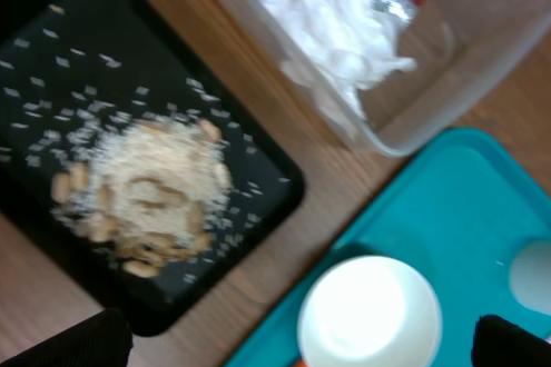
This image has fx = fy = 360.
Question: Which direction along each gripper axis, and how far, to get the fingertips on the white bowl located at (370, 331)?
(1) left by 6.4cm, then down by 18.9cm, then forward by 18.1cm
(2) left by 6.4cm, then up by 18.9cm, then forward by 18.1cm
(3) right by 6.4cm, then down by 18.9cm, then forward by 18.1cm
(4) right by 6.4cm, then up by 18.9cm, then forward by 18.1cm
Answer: (3)

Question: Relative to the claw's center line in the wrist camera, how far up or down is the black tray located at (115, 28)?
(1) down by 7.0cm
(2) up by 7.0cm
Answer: (2)

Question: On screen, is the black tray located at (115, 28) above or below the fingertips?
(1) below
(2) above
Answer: (2)

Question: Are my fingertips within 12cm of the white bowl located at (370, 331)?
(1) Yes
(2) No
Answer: (2)

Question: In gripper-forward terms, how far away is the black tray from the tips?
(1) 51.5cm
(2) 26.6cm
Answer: (2)

